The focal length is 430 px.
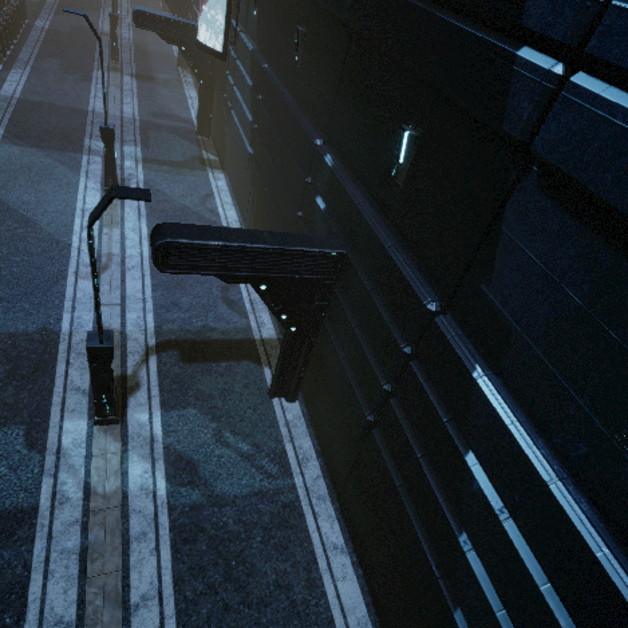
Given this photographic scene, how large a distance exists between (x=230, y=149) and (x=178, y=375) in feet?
41.8

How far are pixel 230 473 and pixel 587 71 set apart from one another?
9.49 m

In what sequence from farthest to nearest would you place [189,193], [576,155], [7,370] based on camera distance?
[189,193] > [7,370] > [576,155]

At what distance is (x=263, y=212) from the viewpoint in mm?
15623

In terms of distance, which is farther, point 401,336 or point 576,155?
point 401,336

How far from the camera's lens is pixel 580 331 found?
4.22 metres

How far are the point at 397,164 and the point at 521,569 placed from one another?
20.4 feet

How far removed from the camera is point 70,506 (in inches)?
339

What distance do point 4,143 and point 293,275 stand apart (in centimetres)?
1621

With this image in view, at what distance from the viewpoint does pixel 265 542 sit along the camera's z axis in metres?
8.80

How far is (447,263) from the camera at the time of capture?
6.22 metres

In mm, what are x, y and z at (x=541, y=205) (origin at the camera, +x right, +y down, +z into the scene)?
(2577, -1215, 4712)

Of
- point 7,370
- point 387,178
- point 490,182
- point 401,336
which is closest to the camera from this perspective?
point 490,182

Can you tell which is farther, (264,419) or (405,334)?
(264,419)

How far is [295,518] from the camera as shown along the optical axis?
9325mm

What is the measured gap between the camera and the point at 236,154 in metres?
19.5

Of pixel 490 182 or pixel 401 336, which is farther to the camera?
pixel 401 336

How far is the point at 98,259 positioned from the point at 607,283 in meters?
14.4

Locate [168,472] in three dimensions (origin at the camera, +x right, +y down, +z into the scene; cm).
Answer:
(-318, 351, 956)

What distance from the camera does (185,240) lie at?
7.71 metres

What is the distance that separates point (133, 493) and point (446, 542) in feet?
21.4

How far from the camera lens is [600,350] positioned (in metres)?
4.02

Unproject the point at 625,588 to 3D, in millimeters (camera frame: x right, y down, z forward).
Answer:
(2867, 2521, 3536)
